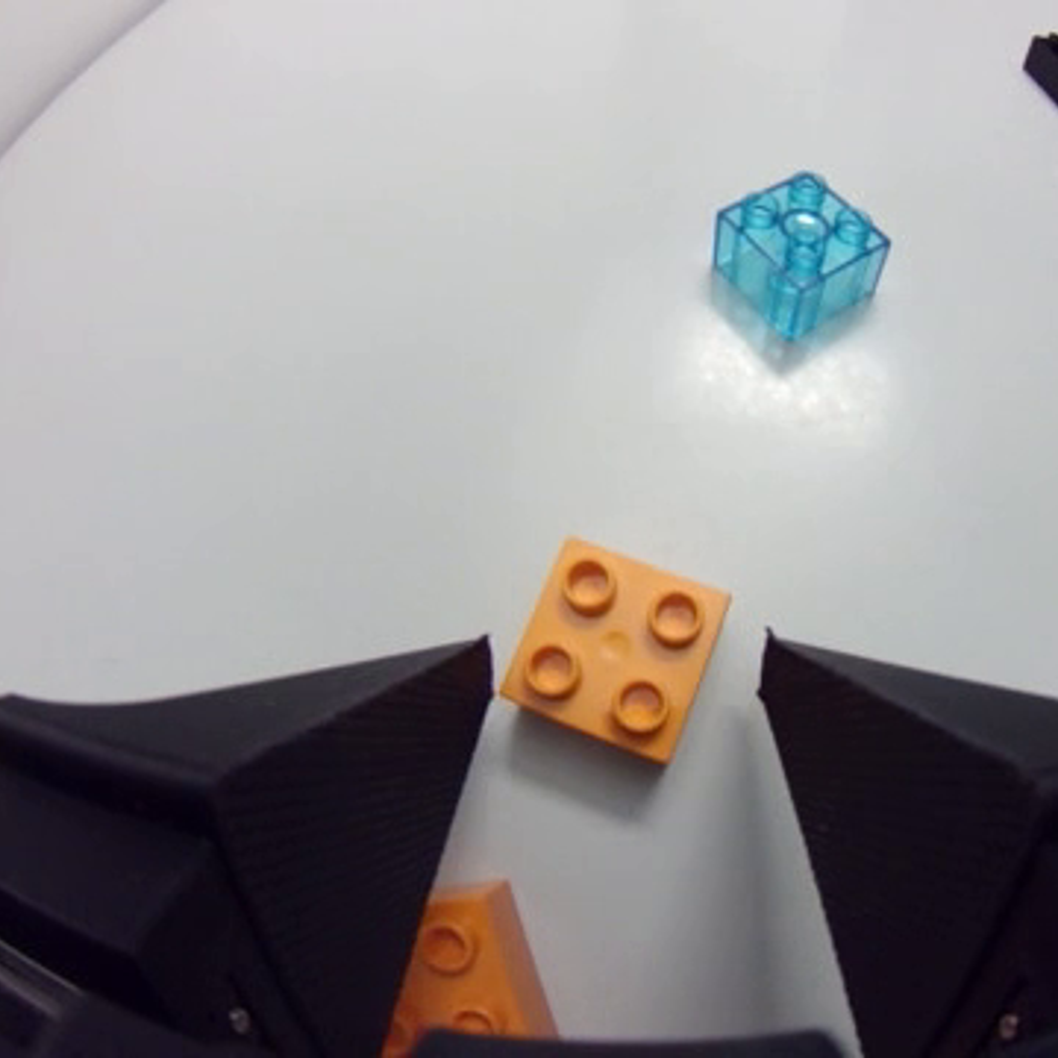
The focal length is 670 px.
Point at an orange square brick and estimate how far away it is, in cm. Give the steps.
Pixel: (615, 648)
Endpoints: (530, 617), (700, 681)
Size in pixels = √((700 − 530)² + (681 − 617)²) = 182 px
Actual size ≈ 3.1 cm
Distance from the camera = focal length × actual size ÷ size in pixels = 670 × 3.1 ÷ 182 = 11.4 cm
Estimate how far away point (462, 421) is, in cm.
15.3
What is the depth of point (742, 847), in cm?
11.1
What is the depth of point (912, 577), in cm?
13.1
